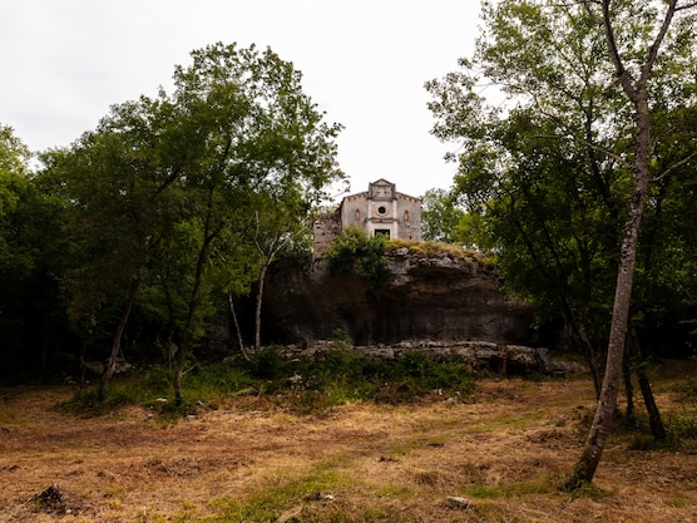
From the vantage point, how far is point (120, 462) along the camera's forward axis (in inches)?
341

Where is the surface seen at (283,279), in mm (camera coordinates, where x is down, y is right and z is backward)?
(1078, -3962, -29860)

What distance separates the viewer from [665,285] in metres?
12.2

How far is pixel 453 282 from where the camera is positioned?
88.5 ft

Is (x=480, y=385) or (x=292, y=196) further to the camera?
(x=480, y=385)

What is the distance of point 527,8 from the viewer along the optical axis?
970 cm

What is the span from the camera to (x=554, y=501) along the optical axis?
20.5 feet

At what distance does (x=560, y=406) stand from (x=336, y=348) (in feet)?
31.0

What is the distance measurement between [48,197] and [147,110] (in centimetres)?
1072

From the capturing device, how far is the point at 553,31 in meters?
9.95

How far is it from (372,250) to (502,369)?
9.48 m

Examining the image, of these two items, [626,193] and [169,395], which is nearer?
[626,193]

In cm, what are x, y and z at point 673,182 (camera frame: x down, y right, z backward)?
(-146, 603, -894)

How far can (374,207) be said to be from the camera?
38173 mm

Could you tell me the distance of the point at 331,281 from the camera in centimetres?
2821

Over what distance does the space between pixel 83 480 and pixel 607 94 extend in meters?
10.9

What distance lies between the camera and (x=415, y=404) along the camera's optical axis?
16045 mm

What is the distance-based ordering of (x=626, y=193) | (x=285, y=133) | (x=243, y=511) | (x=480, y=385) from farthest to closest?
(x=480, y=385) → (x=285, y=133) → (x=626, y=193) → (x=243, y=511)

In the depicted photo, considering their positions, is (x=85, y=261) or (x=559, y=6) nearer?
(x=559, y=6)

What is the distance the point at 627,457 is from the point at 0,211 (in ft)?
71.5

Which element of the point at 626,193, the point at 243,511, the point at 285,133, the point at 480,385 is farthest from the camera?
the point at 480,385

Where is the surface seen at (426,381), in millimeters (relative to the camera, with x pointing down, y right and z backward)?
(4543, 2960, -18305)

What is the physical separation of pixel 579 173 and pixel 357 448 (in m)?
7.43
